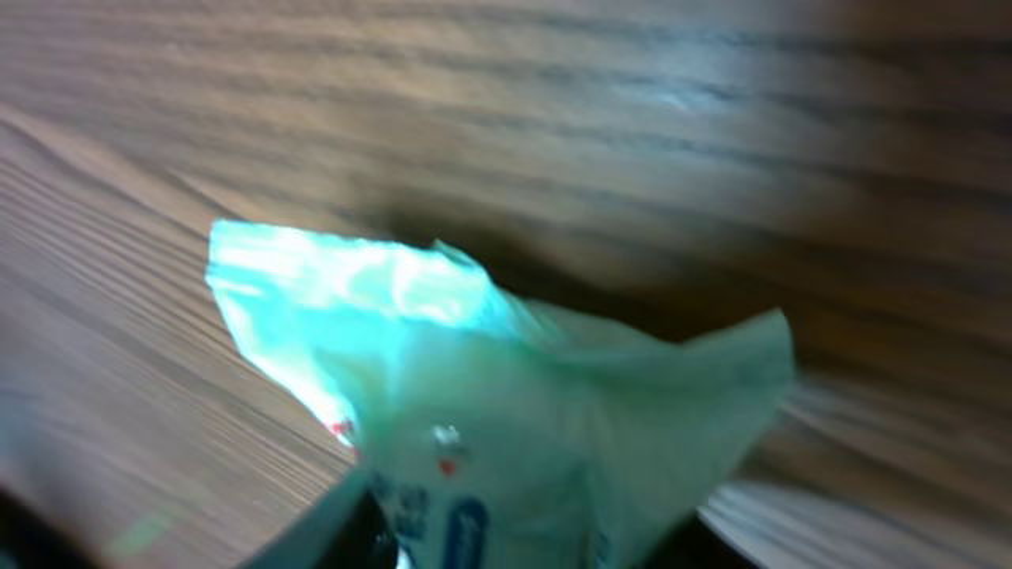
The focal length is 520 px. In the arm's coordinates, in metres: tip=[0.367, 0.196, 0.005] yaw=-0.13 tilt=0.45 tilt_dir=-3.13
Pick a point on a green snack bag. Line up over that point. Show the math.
Green snack bag: pixel (546, 429)
Where the gripper would land: (526, 427)
Gap right in the picture ~ 0.010 m
Gap up in the picture ~ 0.021 m
Picture right, in the arm's axes = (cos(yaw), sin(yaw)) = (cos(-0.13), sin(-0.13)) = (0.992, -0.130)
Picture up, in the arm's axes = (-sin(yaw), cos(yaw)) = (0.130, 0.992)
Move = gap right * picture right + gap up * picture up = 0.010 * (0.992, -0.130) + 0.021 * (0.130, 0.992) = (0.013, 0.020) m
Target = tip + move = (0.367, 0.196) + (0.013, 0.020) = (0.380, 0.216) m
Distance to move = sqrt(0.013**2 + 0.020**2) = 0.024 m
Already lined up (within 0.02 m)? 0.024 >= 0.02, so no
